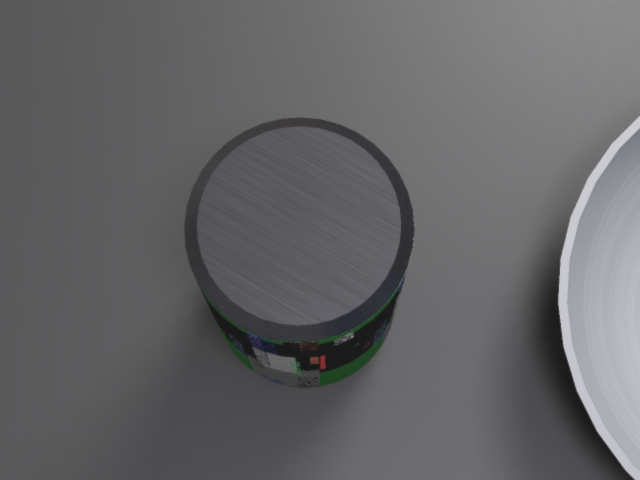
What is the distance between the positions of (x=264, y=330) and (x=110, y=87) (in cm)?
17.7

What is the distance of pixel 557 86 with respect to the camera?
52.4 cm

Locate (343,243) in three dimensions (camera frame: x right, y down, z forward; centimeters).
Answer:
(0.7, 0.1, 38.6)

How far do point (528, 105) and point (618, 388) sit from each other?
115 millimetres

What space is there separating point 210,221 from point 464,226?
0.495ft

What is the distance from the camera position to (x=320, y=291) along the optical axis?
383mm

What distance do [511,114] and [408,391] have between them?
0.372 feet

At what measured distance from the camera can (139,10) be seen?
0.532 meters

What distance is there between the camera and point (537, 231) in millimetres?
512

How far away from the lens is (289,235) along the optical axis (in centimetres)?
38.7

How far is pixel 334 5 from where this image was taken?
20.95 inches

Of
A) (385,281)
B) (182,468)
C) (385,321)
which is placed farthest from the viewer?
(182,468)

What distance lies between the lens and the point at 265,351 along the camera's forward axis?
416mm

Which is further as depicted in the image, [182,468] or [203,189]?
[182,468]

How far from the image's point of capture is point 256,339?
15.61 inches

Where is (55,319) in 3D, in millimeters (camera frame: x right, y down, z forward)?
(-98, 29, 506)

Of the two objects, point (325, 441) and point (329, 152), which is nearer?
point (329, 152)
